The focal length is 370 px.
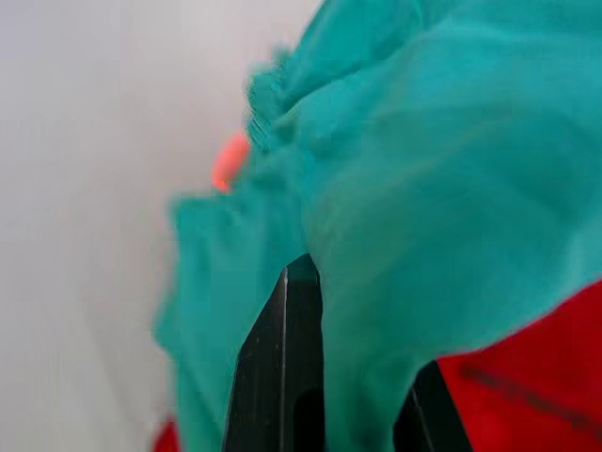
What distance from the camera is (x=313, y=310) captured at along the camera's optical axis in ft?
0.230

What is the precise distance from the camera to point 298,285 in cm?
7.5

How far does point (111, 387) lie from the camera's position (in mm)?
217

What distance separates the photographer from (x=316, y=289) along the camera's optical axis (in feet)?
0.245

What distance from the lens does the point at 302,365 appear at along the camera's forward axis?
61 millimetres

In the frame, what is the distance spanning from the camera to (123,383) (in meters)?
0.215

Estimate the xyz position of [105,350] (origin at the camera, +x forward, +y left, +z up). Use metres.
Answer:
(0.221, 0.119, -0.077)

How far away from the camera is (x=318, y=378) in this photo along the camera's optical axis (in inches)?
2.38

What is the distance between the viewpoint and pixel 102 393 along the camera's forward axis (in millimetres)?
218

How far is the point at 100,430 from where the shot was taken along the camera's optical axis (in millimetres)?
216
